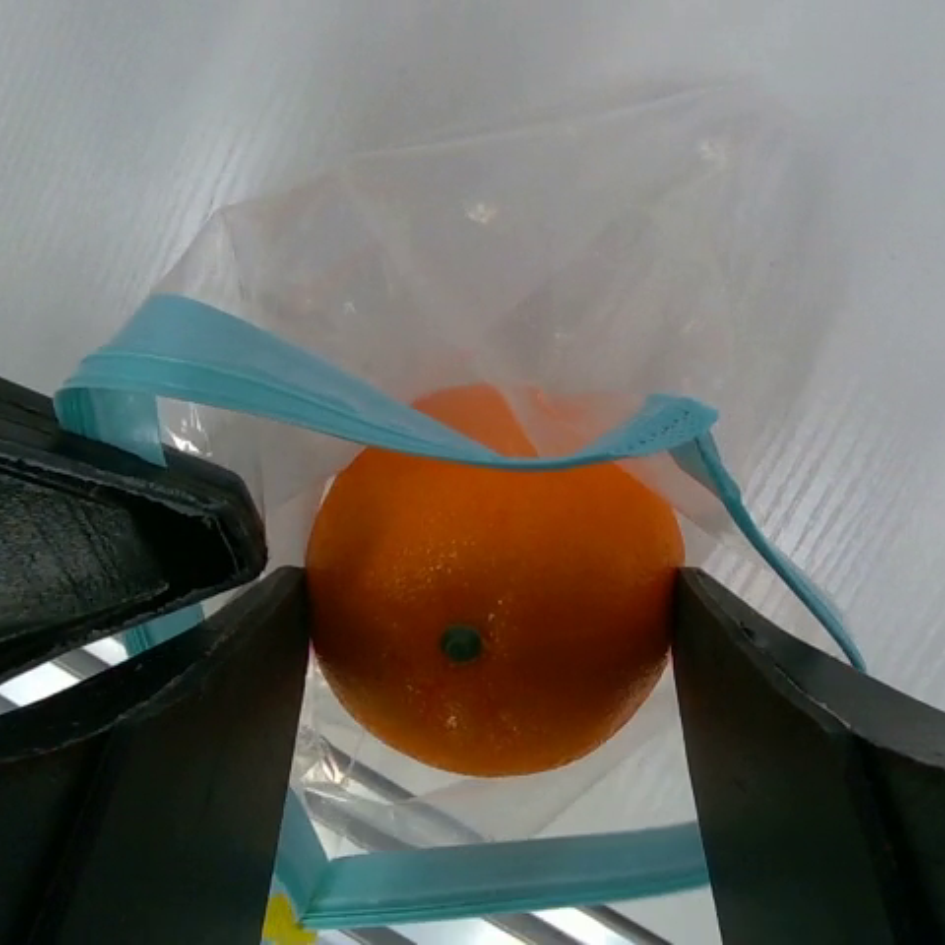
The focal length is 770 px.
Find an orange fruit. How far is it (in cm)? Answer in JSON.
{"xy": [493, 601], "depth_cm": 12.4}
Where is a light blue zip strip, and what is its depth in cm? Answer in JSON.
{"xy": [182, 349], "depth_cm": 10.3}
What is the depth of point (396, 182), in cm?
21.6
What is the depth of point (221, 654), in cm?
9.8
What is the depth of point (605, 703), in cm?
13.0
